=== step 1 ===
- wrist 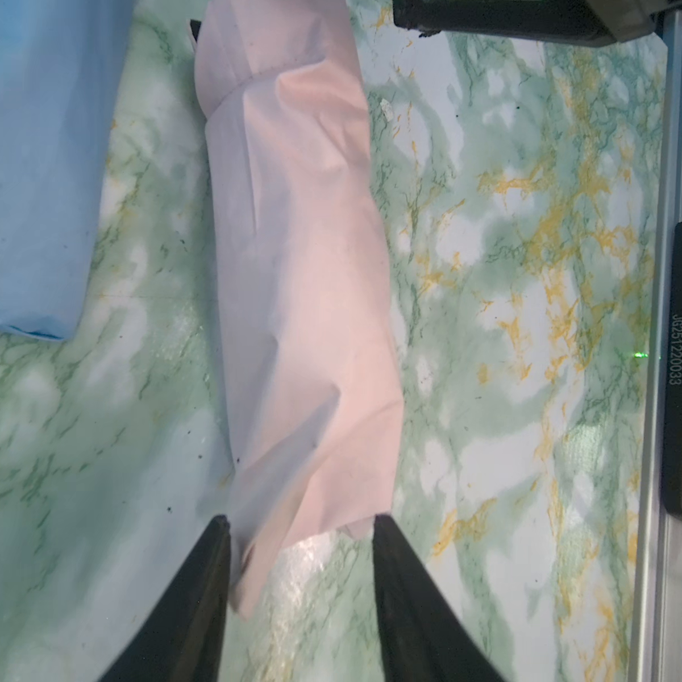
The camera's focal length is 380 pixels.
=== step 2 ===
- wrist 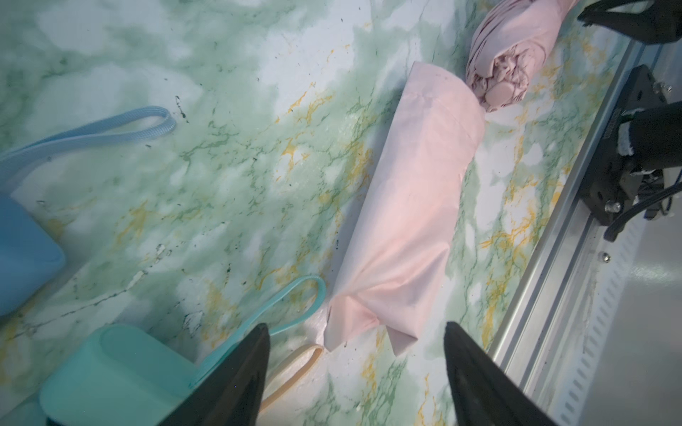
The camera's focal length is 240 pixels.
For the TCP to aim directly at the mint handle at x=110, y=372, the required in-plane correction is 9.5 centimeters left and 1.1 centimeters down.
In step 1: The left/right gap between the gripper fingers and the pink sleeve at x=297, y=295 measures 0.1 centimeters right.
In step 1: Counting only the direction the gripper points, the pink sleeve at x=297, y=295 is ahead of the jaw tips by 3.3 centimeters.
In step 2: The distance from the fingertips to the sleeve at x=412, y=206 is 7.6 centimeters.
